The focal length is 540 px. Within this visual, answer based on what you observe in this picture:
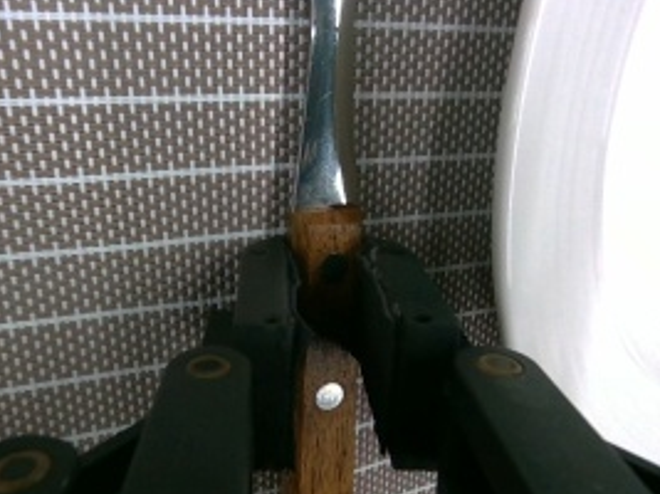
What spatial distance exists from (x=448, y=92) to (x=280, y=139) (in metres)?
0.037

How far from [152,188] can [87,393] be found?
42 millimetres

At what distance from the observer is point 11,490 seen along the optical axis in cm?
4.9

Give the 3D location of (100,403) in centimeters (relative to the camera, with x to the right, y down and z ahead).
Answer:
(-4.5, 3.1, 10.1)

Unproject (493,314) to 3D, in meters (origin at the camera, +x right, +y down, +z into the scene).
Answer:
(0.039, 0.016, 0.133)

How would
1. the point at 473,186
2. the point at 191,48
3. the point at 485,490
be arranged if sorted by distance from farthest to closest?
1. the point at 473,186
2. the point at 191,48
3. the point at 485,490

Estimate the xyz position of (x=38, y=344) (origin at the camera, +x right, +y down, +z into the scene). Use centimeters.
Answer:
(-5.3, 1.8, 9.2)

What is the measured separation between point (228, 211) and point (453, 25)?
2.17 inches

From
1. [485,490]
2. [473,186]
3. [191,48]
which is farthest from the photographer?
[473,186]

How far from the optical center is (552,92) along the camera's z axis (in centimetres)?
7.9

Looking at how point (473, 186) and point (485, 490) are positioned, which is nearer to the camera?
point (485, 490)

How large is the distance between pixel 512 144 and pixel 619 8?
2.9cm

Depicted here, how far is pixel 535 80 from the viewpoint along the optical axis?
0.075 metres

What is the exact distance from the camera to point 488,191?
12.1 centimetres

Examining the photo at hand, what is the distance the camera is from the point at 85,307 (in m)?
0.093

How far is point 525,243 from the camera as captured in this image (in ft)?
0.277

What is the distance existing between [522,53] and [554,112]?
0.039 feet

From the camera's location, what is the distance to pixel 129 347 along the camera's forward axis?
0.099m

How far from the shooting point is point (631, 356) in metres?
0.121

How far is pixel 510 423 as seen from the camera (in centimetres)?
6.1

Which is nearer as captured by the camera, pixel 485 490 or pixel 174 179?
pixel 485 490

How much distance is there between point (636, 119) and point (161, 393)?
0.374ft
